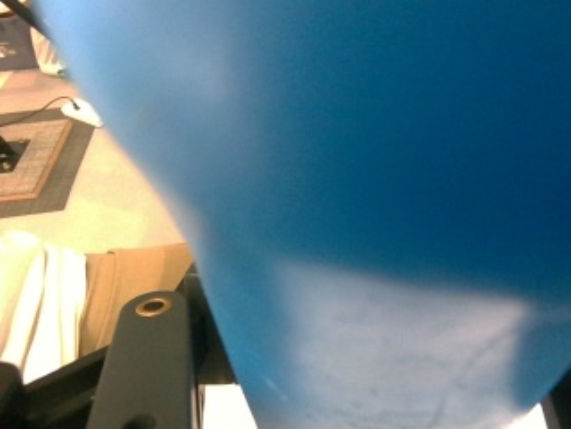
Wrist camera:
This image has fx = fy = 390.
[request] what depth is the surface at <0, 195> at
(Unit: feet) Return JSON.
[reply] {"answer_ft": 4.6}
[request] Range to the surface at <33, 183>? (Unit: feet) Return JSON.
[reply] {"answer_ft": 4.7}
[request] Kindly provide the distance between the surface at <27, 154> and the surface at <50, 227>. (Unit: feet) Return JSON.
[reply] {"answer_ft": 1.4}
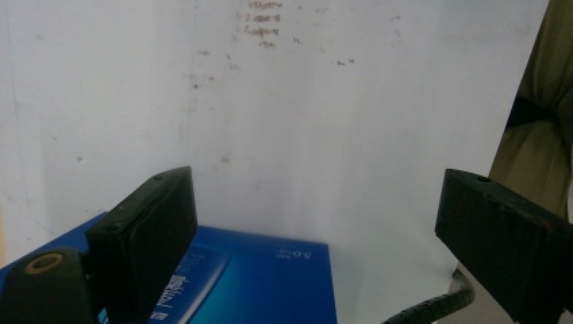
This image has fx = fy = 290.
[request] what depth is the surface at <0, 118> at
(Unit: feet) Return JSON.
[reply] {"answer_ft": 1.0}
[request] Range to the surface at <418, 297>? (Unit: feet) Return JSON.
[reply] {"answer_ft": 1.1}
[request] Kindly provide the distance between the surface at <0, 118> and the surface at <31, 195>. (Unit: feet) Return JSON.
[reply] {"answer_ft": 0.3}
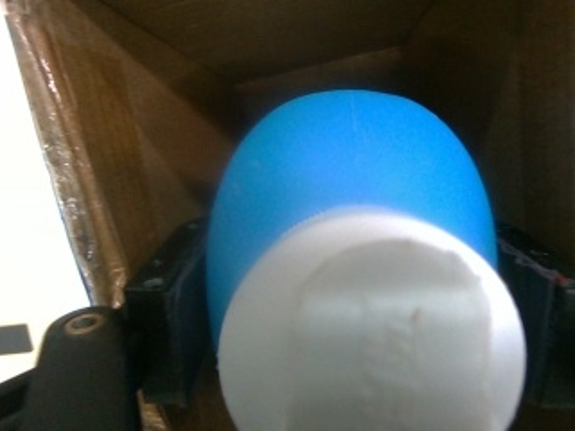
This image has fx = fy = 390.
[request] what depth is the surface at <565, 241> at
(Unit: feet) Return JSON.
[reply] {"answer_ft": 0.2}
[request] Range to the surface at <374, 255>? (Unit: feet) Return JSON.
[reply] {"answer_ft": 0.2}
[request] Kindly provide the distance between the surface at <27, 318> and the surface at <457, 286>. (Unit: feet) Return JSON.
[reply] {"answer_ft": 1.0}
